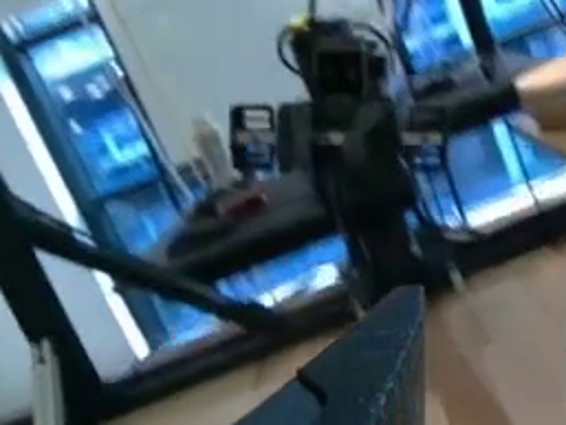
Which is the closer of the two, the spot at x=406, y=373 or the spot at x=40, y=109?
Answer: the spot at x=406, y=373
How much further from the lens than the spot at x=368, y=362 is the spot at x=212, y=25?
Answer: 8.2 feet
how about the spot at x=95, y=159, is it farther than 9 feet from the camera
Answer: yep
